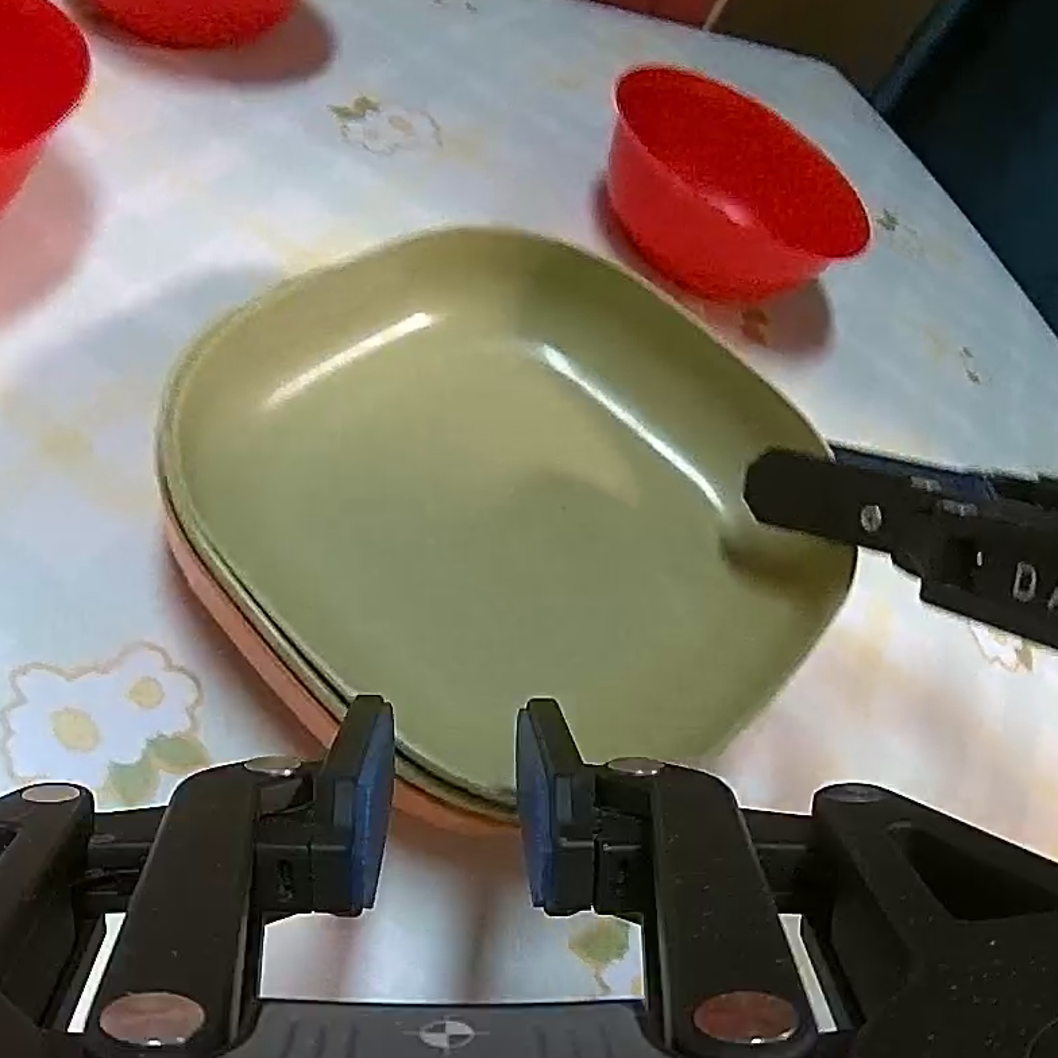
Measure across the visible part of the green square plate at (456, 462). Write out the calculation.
True size ≈ 14.4 cm
Opposite edges: (254, 302), (761, 708)
Apparent size = sqrt((761 - 254)^2 + (708 - 302)^2) = 650 px
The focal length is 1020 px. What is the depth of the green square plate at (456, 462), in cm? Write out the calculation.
Distance = focal length * true size / apparent size = 1020 * 14.4 / 650 = 22.6 cm
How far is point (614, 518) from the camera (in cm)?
24.0
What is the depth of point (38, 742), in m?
0.19
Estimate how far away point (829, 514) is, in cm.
21.0
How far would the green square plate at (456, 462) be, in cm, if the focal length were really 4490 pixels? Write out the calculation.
Distance = focal length * true size / apparent size = 4490 * 14.4 / 650 = 99.5 cm
